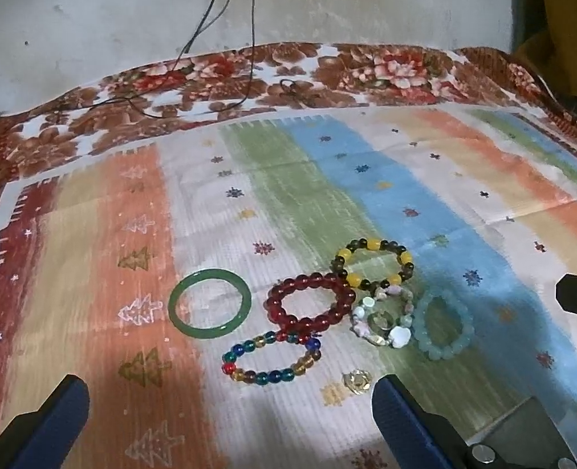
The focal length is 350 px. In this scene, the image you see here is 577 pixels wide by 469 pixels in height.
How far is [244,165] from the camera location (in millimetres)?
510

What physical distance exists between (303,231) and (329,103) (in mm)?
476

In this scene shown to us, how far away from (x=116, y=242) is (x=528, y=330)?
449 millimetres

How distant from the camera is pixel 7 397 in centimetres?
20.1

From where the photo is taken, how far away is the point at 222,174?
19.27 inches

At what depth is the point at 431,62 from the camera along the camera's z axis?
0.930 metres

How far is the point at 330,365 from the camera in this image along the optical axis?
250mm

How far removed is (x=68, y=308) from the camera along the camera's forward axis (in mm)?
289

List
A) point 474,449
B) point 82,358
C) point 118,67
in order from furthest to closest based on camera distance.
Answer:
point 118,67 > point 82,358 > point 474,449

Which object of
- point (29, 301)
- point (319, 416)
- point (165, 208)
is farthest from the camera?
point (165, 208)

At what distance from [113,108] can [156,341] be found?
27.00 inches

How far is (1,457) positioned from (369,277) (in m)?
0.315

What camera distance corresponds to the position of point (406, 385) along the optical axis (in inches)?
9.27

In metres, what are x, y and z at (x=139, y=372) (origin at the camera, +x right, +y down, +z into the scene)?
(-0.114, 0.106, 0.237)

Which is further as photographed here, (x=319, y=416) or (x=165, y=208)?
(x=165, y=208)

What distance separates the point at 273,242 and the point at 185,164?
0.775 ft

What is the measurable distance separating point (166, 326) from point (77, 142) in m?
0.569

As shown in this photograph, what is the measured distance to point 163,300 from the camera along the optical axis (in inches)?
11.83

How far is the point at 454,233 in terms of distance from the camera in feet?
1.261

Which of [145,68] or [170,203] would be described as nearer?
[170,203]

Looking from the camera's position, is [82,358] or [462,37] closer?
[82,358]

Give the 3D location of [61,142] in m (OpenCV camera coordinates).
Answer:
(-0.485, -0.221, 0.636)

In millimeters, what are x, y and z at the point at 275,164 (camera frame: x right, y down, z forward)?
(-18, -105, 514)
